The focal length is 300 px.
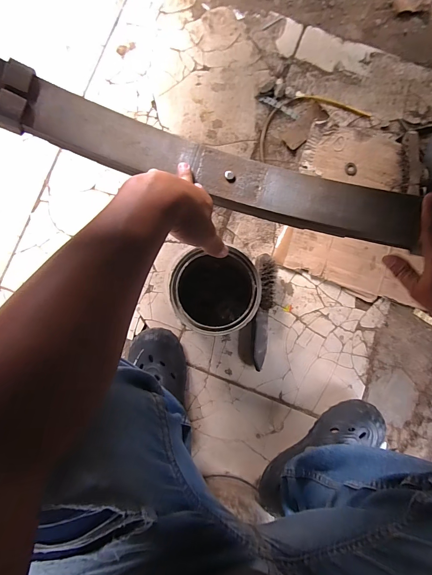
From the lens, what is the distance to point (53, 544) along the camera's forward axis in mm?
213

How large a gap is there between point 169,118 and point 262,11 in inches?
12.89

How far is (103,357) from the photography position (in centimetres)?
21.2

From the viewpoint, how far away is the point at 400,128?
66.4 cm

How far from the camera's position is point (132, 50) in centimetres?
68.5

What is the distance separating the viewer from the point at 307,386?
632mm

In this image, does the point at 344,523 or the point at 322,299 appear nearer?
the point at 344,523

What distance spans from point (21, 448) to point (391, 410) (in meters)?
0.689

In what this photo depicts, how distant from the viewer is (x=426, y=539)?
281 mm

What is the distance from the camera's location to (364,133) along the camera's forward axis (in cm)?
66.1

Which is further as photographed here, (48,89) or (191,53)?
(191,53)

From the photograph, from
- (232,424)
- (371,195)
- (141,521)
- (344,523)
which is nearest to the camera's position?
(141,521)

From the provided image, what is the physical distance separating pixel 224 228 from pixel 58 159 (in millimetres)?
396

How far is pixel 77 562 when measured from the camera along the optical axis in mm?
228

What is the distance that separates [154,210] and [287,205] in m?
0.233

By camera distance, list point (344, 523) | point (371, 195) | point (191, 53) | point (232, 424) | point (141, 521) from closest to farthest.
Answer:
point (141, 521) → point (344, 523) → point (371, 195) → point (232, 424) → point (191, 53)

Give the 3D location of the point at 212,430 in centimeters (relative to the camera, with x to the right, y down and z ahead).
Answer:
(-0.8, 29.1, 61.4)

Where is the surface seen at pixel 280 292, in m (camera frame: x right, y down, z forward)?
(0.139, 0.012, 0.652)

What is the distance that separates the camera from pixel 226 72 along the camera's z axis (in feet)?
2.219

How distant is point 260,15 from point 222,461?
38.38 inches

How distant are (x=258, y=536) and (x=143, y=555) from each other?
18.4 centimetres

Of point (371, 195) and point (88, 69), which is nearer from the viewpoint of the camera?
point (371, 195)

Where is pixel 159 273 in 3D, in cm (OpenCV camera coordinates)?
(-12.3, -3.0, 65.8)
